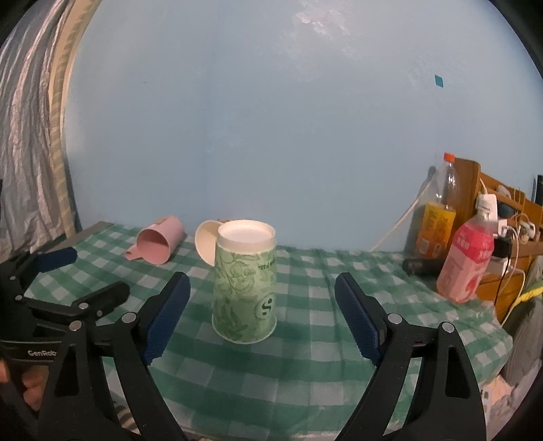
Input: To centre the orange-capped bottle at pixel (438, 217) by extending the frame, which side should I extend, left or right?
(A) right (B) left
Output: A
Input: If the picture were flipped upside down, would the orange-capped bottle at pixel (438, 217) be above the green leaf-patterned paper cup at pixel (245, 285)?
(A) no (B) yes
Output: A
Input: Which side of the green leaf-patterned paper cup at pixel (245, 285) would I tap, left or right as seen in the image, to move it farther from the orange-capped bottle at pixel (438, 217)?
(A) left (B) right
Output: B
